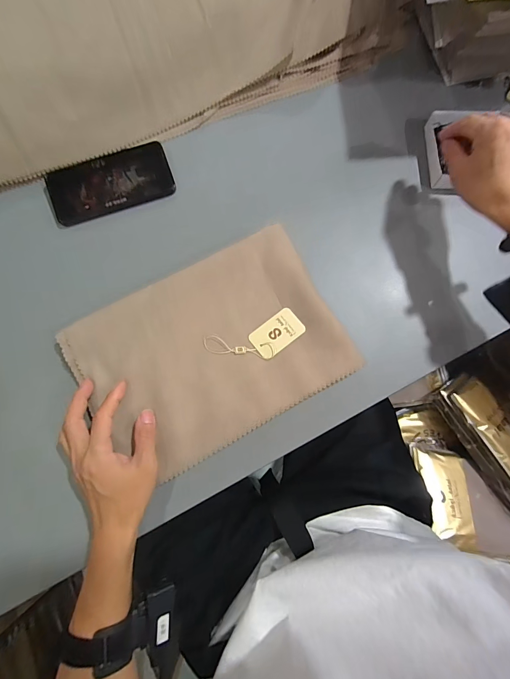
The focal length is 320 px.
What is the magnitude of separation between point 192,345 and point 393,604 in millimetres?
312

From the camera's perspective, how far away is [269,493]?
42.5cm

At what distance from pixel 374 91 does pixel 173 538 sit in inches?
27.94

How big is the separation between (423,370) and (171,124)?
0.490 m

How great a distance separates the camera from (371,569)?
28.7 cm

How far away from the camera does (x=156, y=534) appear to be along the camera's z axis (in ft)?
1.446

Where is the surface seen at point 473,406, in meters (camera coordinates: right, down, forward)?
(0.562, 0.174, 0.830)

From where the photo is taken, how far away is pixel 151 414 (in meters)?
0.374

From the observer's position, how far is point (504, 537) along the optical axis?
81.8 cm

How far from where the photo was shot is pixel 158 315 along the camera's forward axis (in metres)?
0.385

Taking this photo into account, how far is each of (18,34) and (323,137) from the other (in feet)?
1.354

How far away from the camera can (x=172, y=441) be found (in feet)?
1.201

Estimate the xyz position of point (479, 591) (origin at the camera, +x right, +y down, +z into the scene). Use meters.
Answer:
(0.163, 0.184, 0.236)

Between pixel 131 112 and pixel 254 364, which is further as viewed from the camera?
pixel 131 112

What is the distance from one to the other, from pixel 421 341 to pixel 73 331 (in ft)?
1.421

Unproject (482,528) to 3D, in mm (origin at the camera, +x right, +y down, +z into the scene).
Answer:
(587, 490, 835)

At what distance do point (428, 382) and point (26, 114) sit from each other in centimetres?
103.9

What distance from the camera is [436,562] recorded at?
0.859ft

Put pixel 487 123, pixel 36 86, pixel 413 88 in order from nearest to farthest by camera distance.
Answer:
pixel 487 123, pixel 36 86, pixel 413 88

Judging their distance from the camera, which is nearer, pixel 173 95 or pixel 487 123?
pixel 487 123

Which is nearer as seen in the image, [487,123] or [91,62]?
[487,123]

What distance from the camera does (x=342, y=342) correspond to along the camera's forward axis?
394 mm

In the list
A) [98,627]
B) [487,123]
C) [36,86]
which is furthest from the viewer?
[36,86]
